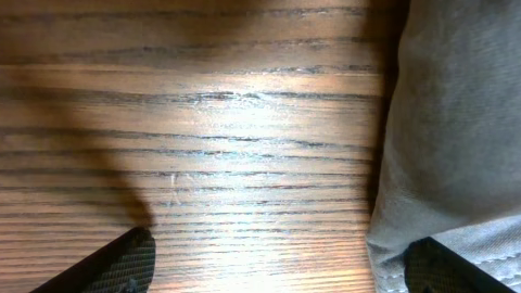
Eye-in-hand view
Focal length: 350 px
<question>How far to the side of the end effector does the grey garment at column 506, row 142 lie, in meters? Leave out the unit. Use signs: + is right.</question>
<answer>0.050</answer>
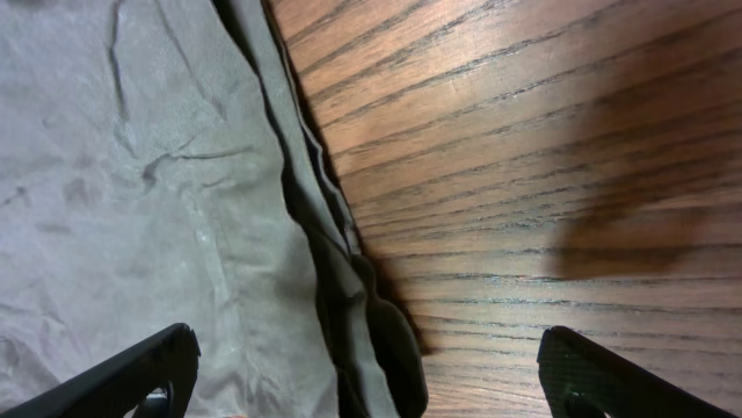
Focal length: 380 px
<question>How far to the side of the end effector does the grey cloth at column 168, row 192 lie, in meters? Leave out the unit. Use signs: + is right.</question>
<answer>-0.080</answer>
